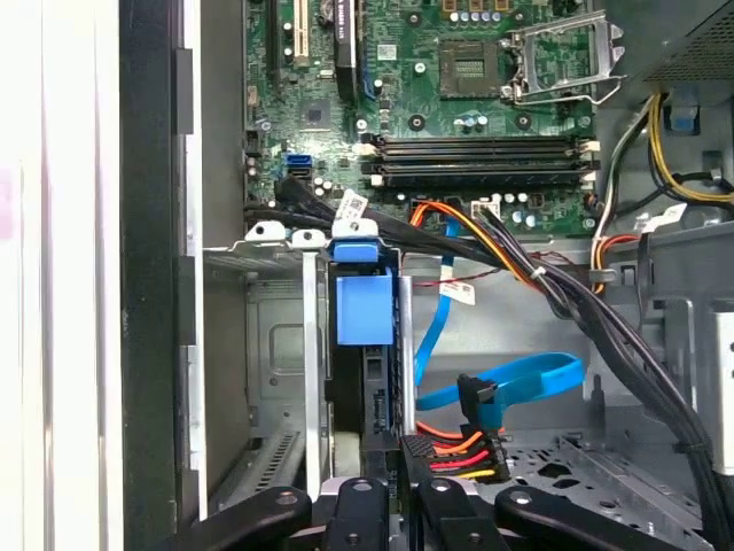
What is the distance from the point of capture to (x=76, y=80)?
0.341m

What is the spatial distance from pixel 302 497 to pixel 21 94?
1.273ft

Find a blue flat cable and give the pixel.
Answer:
(515, 380)

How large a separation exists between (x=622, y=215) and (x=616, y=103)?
0.080 m

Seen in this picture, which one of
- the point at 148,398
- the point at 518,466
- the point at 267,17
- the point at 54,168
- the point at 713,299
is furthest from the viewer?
the point at 54,168

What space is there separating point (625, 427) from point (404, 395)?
19.7 cm

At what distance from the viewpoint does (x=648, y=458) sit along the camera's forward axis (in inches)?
10.71

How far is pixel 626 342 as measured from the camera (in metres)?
0.233

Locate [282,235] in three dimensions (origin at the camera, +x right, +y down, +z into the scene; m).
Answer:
(-0.031, -0.017, 0.174)

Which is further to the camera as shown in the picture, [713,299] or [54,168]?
[54,168]

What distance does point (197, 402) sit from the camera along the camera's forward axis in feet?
0.535

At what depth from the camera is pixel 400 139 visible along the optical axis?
309 millimetres

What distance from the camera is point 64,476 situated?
1.084 feet

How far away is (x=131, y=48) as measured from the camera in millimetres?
160

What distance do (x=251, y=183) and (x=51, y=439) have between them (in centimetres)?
24.0

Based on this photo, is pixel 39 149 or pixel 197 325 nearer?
pixel 197 325

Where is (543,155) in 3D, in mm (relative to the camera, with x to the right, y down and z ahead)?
(122, -86, 310)

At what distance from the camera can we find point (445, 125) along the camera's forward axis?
0.318 m
